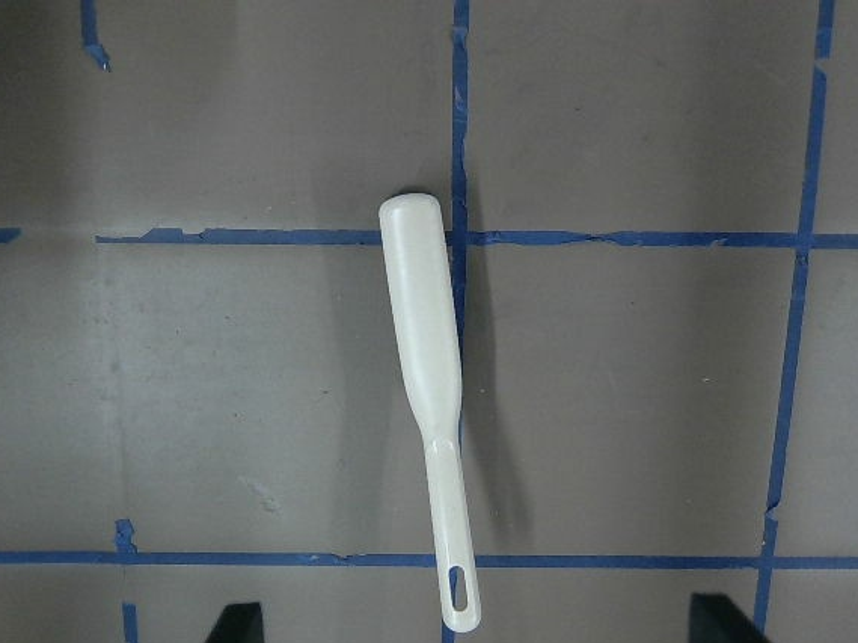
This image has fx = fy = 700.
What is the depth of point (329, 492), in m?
0.518
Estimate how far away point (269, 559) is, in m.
0.528
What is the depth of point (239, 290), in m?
0.489
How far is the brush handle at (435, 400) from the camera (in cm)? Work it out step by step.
Actual size ≈ 28.3 cm
Edges: (406, 194), (469, 629)
Apparent size = √((469 - 406)² + (629 - 194)²) = 440 px
Distance from the camera = focal length · actual size / apparent size = 700 · 28.3 / 440 = 45.0 cm
